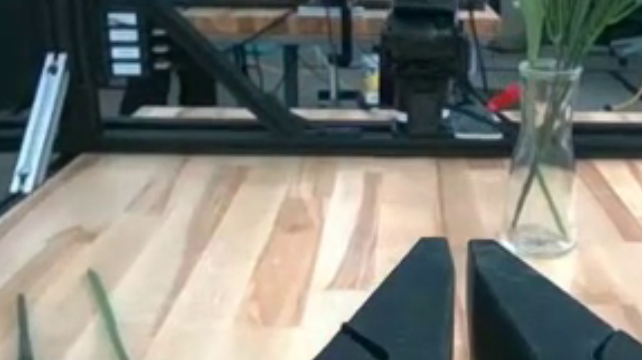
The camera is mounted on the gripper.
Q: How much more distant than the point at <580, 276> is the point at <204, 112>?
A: 360 mm
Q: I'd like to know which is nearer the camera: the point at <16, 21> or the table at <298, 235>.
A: The table at <298, 235>
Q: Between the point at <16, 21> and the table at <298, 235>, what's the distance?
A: 3389 mm
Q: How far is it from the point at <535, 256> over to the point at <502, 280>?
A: 475 mm
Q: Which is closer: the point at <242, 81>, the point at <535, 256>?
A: The point at <535, 256>
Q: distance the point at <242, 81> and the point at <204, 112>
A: 110 mm
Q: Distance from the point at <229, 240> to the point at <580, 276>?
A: 269 mm
